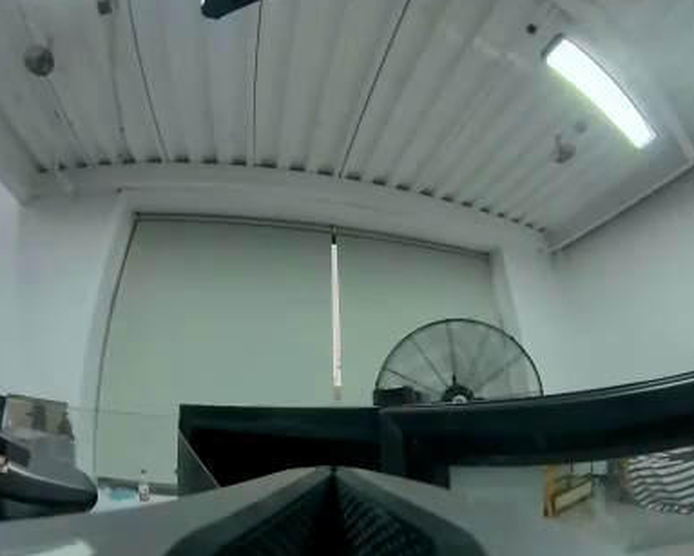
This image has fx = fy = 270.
Q: Give me the range from the camera to the spot at column 410, row 261. I need it in m. No need to be exact. Answer in a sentence.
A: The distance from the camera to the spot at column 410, row 261 is 2.5 m.
Q: Compute the norm of the vector from the spot at column 408, row 105 to the spot at column 410, row 261. I need it in m. No need to be exact. Answer in a sentence.
A: The 3D distance between the spot at column 408, row 105 and the spot at column 410, row 261 comes to 1.3 m.
Q: Straight-line distance, the spot at column 571, row 350 to the spot at column 296, row 200 in m? No need to be exact. Answer in a sentence.
A: The vector from the spot at column 571, row 350 to the spot at column 296, row 200 has a length of 3.2 m.
Q: Is the spot at column 347, row 426 further away from the camera than the spot at column 571, row 350? (yes/no)
A: No.
Q: Which has the larger distance to the camera, the spot at column 408, row 105 or the spot at column 296, row 200? Answer in a sentence.
A: Given the spot at column 408, row 105 and the spot at column 296, row 200, the farther one from the lens is the spot at column 296, row 200.
Q: please estimate depth for the spot at column 153, row 239
I need it in m. No need to be exact. Answer in a sentence.
A: The spot at column 153, row 239 sits 2.0 m from the camera.
Q: How far do you reckon the spot at column 153, row 239 is from the spot at column 347, row 426 in m? No need to be exact. Answer in a sentence.
A: Measured point to point, the spot at column 153, row 239 and the spot at column 347, row 426 are 2.4 m apart.
